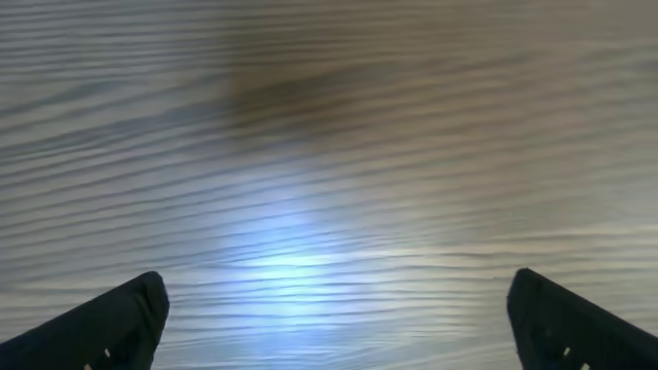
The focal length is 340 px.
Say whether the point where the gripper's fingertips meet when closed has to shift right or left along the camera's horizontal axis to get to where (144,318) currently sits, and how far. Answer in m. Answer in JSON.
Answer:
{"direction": "left", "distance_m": 0.049}

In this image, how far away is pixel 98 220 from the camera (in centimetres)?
21.3

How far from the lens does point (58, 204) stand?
21.0 cm

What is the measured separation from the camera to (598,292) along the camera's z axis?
246mm

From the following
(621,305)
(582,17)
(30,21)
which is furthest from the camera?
(621,305)

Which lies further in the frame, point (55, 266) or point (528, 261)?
point (528, 261)

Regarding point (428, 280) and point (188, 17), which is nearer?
point (188, 17)

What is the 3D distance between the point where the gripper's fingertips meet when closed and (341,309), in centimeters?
14.5

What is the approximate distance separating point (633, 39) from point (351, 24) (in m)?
0.187

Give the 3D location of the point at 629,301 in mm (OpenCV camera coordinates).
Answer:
(225, 84, 249)

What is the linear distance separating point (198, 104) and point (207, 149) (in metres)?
0.028

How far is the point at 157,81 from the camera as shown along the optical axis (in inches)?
8.01

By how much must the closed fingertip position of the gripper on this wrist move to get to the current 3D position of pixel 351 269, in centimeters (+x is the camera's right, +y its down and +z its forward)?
(1.6, 2.5, 13.0)

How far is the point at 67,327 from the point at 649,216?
0.332 meters

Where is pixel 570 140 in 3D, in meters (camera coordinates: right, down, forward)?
(0.165, -0.033, 0.227)

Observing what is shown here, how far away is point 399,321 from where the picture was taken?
23.8 centimetres

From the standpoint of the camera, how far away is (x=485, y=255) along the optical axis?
0.235 m

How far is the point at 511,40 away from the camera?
0.214m

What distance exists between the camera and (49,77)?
0.199 meters

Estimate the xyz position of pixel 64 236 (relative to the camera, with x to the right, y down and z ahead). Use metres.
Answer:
(-0.168, 0.031, 0.213)

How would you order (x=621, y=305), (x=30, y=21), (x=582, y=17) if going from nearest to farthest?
(x=30, y=21) < (x=582, y=17) < (x=621, y=305)

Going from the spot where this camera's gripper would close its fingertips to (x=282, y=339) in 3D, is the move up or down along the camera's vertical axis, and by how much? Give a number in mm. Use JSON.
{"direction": "down", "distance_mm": 75}

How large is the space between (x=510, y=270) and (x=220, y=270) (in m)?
0.202

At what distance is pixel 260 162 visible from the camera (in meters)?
0.215

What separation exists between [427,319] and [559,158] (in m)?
0.144

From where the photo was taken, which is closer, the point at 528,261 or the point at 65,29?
the point at 65,29
